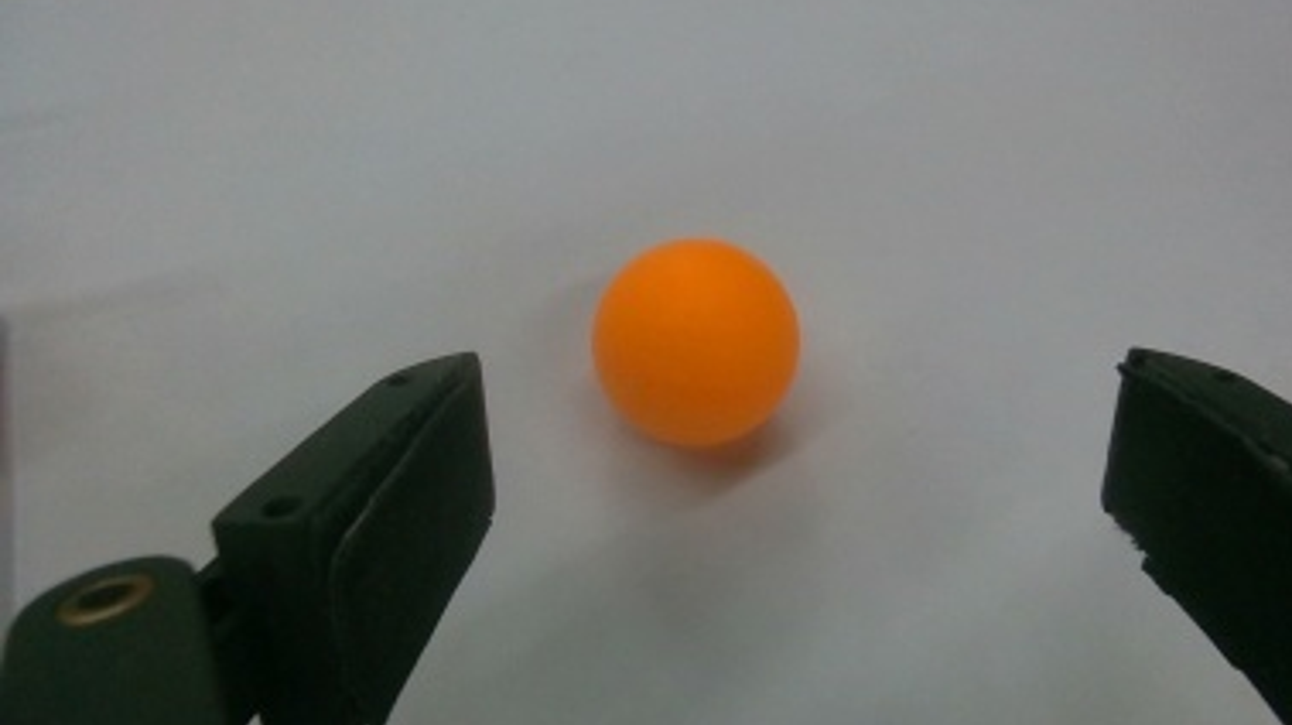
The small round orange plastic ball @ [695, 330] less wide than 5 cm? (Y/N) Y
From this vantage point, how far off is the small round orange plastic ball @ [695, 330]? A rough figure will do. 13 cm
